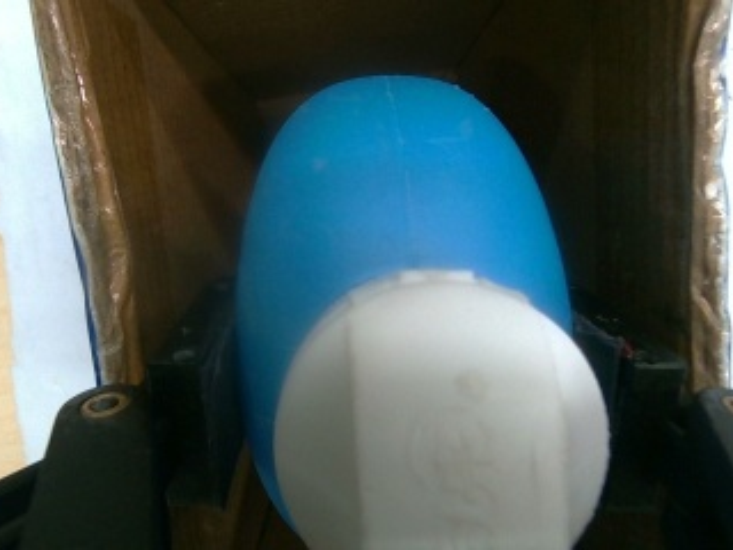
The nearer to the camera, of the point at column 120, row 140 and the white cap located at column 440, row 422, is the white cap located at column 440, row 422.
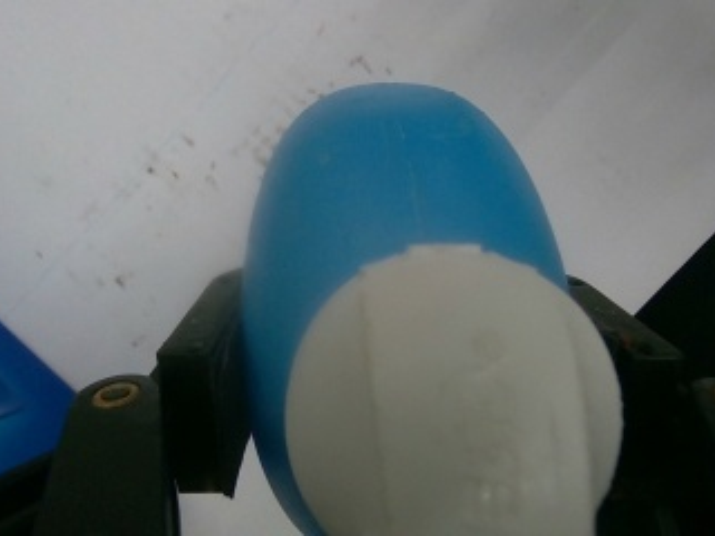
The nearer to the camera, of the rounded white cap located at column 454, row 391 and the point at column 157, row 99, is the rounded white cap located at column 454, row 391.
